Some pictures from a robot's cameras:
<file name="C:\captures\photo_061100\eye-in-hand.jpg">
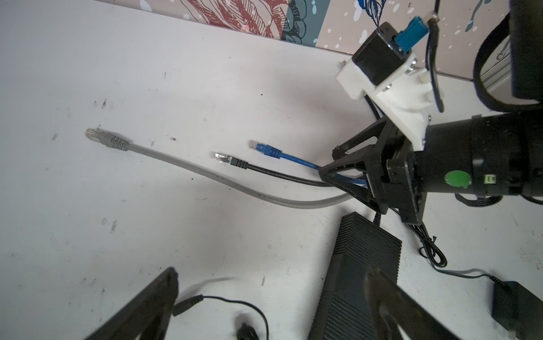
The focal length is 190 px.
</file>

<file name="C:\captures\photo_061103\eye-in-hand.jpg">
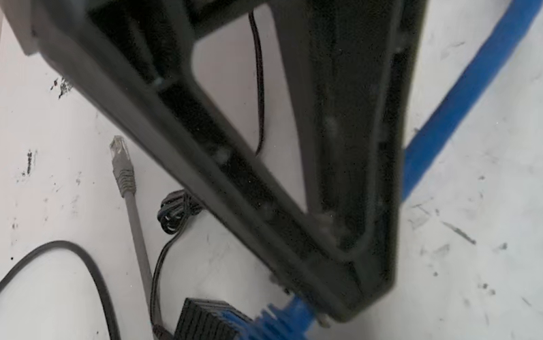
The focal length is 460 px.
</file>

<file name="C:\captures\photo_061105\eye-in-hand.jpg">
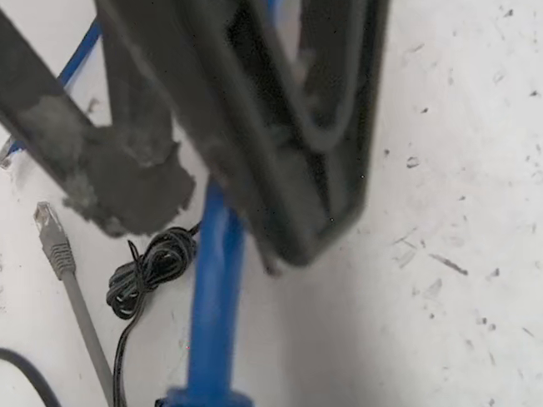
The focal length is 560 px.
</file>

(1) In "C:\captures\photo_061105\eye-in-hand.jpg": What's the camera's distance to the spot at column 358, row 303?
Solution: 18.8 cm.
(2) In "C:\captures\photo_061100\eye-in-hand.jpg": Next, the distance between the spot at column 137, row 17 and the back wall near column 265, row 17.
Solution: 24.5 cm.
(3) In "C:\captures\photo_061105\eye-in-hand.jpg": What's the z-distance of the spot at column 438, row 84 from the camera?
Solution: 18.4 cm.
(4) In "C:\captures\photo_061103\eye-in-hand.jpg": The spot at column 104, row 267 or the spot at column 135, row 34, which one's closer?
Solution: The spot at column 135, row 34.
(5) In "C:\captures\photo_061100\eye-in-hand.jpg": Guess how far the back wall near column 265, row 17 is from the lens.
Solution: 41.7 cm.
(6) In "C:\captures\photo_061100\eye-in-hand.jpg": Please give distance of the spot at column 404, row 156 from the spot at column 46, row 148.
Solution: 35.5 cm.
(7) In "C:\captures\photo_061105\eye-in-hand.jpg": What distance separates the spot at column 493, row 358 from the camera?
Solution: 16.3 cm.
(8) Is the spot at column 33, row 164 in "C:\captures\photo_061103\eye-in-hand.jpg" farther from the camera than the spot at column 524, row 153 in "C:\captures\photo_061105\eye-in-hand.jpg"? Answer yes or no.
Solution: Yes.
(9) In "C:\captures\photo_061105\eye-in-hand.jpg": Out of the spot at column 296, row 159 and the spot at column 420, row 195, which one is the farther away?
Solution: The spot at column 420, row 195.
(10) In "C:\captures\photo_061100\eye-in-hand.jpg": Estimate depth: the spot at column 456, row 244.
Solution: 27.9 cm.
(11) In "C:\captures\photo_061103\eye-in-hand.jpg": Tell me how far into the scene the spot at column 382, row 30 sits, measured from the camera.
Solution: 8.5 cm.
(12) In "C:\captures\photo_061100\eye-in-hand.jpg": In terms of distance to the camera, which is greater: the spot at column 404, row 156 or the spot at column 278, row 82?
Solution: The spot at column 278, row 82.
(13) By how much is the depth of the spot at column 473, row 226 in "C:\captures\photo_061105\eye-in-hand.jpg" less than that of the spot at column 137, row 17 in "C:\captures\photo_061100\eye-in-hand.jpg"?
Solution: 16.6 cm.
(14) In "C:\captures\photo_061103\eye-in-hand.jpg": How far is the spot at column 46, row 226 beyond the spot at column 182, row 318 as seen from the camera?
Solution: 16.2 cm.
